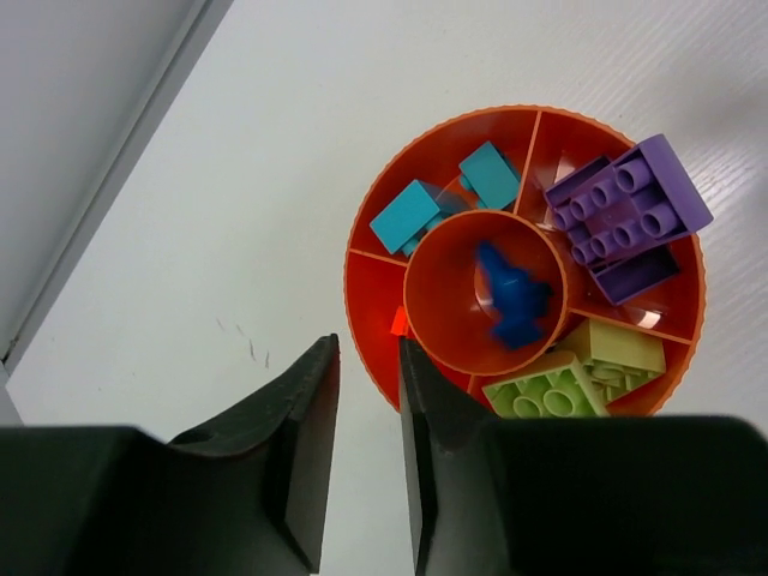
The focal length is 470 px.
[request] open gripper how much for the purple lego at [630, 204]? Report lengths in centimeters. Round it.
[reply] Around 3cm across.
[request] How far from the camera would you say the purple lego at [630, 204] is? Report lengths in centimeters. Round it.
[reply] Approximately 15cm.
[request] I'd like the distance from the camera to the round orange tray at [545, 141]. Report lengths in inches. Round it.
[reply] I'd say 8in.
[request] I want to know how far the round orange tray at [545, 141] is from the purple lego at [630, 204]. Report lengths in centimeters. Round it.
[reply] The distance is about 5cm.
